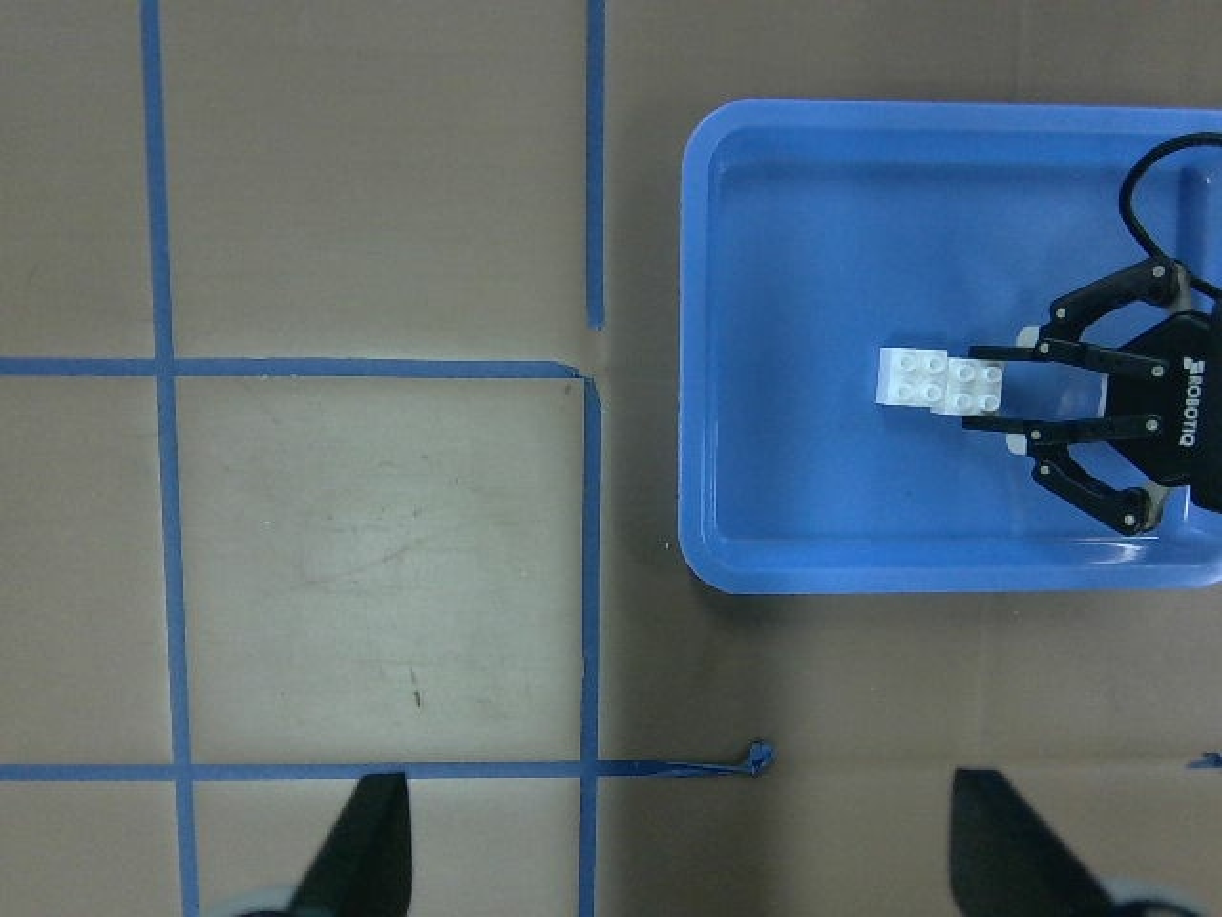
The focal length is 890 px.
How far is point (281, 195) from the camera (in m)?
0.488
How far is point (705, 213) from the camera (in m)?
0.469
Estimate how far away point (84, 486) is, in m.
0.502
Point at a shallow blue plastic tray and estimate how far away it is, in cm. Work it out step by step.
Pixel: (802, 285)
Edge pixels: (950, 104), (950, 589)
Size in the image = 589 − 104 = 485 px
Real size ≈ 26.4 cm
Distance from the camera = focal length × real size / size in the image = 890 × 26.4 / 485 = 48.4 cm
